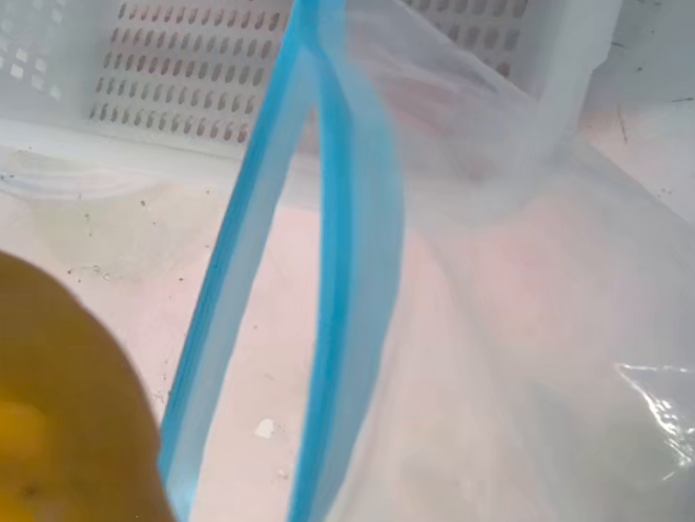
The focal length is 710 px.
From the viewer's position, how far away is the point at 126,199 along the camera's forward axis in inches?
17.04

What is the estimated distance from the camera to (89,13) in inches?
18.15

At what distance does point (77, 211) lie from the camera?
0.44 meters

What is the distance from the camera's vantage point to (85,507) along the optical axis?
8.7cm

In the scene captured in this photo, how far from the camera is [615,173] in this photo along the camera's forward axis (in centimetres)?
34.1

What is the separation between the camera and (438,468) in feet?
1.07

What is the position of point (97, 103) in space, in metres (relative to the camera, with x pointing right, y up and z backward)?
(-0.166, 0.095, -0.454)

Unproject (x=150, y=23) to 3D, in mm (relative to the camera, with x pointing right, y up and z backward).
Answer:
(-129, 141, -452)

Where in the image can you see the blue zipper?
[341,187]

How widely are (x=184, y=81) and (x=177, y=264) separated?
10.8cm

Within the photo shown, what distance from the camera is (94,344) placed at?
103 millimetres

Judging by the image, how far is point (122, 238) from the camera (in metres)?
0.43
